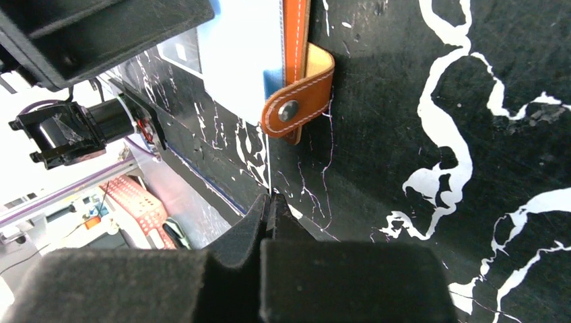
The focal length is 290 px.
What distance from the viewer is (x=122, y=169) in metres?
0.803

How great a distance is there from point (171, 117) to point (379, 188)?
29.4 cm

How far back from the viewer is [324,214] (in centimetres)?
19.4

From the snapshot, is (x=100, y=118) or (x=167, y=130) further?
(x=100, y=118)

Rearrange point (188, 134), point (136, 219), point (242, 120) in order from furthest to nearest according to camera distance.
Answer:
1. point (136, 219)
2. point (188, 134)
3. point (242, 120)

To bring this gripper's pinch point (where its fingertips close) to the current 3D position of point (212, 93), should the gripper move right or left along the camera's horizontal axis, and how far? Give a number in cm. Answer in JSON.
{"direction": "left", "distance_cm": 4.8}

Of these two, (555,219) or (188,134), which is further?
(188,134)

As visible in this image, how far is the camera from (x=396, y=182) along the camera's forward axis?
13.4 centimetres

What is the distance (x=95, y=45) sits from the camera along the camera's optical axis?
140 millimetres

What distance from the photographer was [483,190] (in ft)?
0.344

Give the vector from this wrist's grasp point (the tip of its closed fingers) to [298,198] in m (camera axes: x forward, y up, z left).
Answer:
(0.061, -0.007, -0.017)

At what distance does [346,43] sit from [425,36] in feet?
0.108

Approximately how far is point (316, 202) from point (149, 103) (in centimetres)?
31.6

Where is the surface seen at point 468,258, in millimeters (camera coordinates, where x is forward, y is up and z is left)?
(124, -40, -78)

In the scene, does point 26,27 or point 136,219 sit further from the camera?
point 136,219

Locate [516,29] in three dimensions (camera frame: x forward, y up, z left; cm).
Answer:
(7.7, 3.6, -6.2)

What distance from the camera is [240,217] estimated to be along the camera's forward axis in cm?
32.7

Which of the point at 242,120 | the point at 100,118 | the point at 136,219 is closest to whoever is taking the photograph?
the point at 242,120

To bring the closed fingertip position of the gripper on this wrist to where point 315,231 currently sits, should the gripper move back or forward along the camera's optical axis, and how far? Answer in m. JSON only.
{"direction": "forward", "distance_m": 0.065}

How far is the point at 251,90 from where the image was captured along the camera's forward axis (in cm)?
17.5

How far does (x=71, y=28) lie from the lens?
5.27 inches

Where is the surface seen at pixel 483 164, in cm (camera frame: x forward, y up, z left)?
(10.1, 0.0, -6.9)

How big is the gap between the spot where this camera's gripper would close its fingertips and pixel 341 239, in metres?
0.069

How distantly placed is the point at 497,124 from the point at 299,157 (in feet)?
0.362

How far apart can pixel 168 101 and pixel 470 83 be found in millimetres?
310

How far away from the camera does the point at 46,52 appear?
128 millimetres

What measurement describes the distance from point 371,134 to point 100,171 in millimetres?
834
